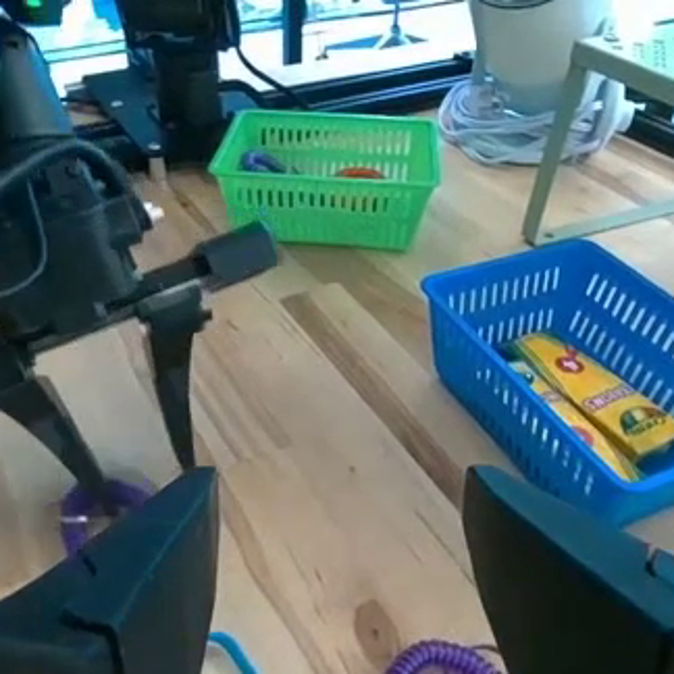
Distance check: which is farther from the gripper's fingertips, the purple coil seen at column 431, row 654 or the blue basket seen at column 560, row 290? the blue basket
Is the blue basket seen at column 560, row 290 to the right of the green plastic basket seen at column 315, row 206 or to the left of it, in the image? right
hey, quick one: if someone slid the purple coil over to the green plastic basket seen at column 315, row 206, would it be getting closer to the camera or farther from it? farther
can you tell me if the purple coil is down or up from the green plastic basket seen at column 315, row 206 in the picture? down
